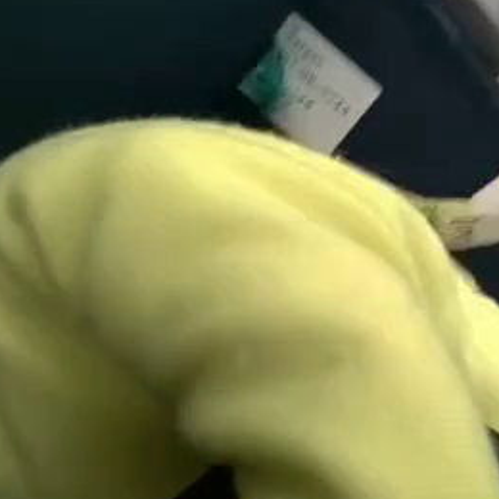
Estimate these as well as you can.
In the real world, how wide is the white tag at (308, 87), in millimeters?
Approximately 38 millimeters.
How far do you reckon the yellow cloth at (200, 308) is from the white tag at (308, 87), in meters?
I get 0.154 meters.
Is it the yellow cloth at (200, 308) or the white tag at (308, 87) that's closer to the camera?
Going with the yellow cloth.
